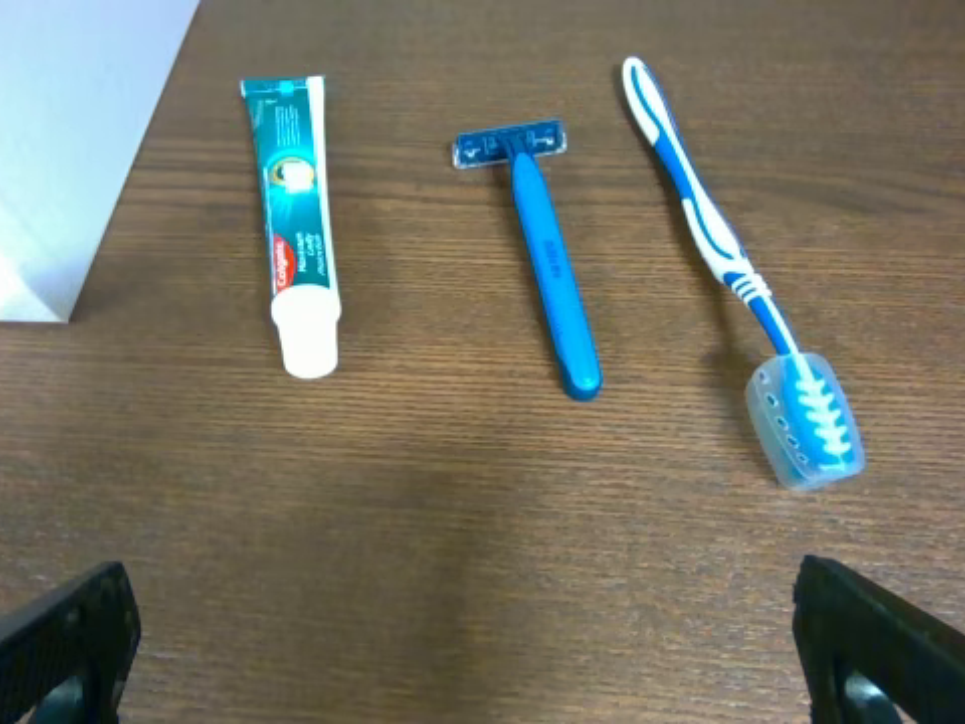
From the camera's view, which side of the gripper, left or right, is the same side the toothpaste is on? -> left
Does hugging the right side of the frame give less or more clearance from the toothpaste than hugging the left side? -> more
